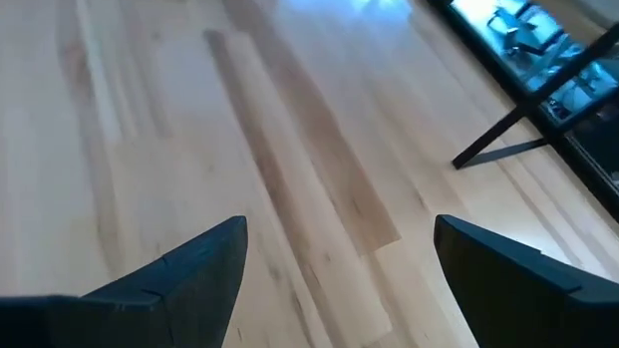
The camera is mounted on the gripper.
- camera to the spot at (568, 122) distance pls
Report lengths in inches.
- Somewhere near 15.6 inches.
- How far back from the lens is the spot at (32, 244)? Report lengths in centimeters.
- Around 15.8 centimeters.
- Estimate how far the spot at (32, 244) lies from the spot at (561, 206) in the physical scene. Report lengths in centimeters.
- Around 45.9 centimeters, point to point.
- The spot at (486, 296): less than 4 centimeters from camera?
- no
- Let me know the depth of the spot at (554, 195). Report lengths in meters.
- Its depth is about 0.359 meters.
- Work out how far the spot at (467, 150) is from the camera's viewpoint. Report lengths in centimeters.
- Its depth is about 30.1 centimeters.
